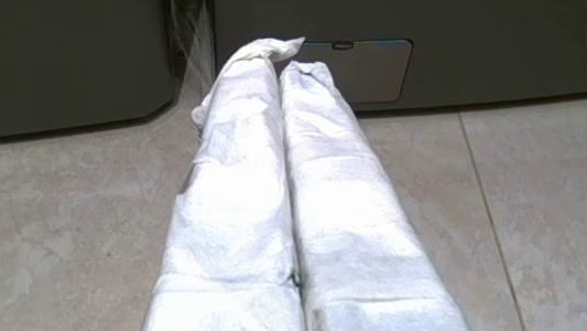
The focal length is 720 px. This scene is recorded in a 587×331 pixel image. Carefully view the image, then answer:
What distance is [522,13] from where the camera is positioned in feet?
2.710

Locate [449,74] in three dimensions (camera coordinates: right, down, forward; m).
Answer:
(0.183, -0.111, 0.893)

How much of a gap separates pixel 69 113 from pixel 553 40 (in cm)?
57.9

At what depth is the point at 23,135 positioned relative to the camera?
2.970 feet

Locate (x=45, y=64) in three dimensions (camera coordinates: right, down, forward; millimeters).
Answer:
(-282, -114, 791)

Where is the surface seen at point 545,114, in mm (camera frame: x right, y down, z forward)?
(318, -68, 973)

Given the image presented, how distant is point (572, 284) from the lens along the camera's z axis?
84.0 centimetres

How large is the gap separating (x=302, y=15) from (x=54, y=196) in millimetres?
369

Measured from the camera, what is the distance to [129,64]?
82.3 cm

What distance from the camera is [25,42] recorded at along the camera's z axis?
75.9 centimetres

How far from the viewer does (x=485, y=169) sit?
36.22 inches

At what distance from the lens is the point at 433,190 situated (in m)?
0.899

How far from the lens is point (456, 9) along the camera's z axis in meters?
0.803

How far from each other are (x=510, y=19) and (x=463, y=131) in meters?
0.172

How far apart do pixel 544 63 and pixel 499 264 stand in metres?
0.250

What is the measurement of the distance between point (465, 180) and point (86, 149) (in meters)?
0.470

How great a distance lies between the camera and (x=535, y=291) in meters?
0.831

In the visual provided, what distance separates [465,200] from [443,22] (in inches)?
8.47
